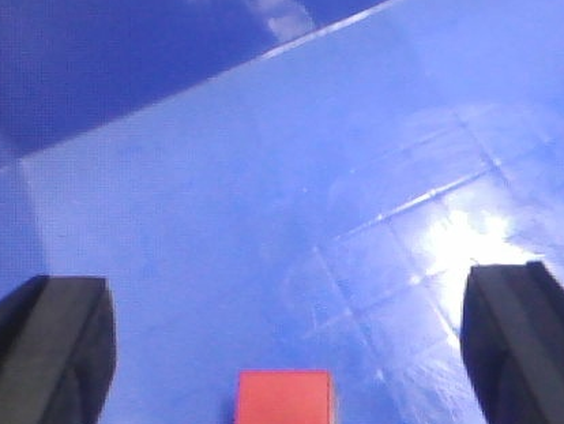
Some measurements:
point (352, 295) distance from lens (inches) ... 11.9
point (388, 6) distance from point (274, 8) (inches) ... 2.8
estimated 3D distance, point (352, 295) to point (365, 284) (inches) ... 0.3
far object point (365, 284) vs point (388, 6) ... point (388, 6)
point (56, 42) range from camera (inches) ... 12.1
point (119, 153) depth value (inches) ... 13.8
